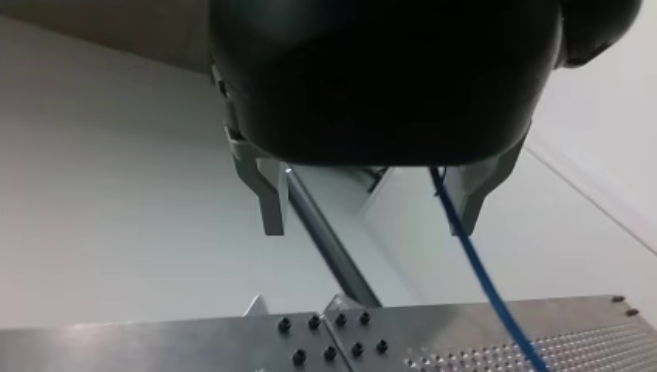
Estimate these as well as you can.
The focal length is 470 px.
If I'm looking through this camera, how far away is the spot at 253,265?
Close to 59.8 in.
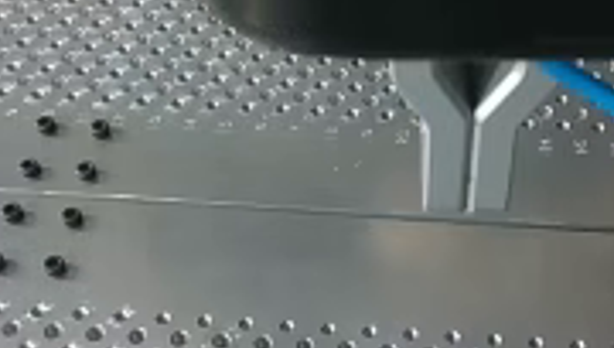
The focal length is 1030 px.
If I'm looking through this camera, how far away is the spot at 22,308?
Close to 20.3 in.
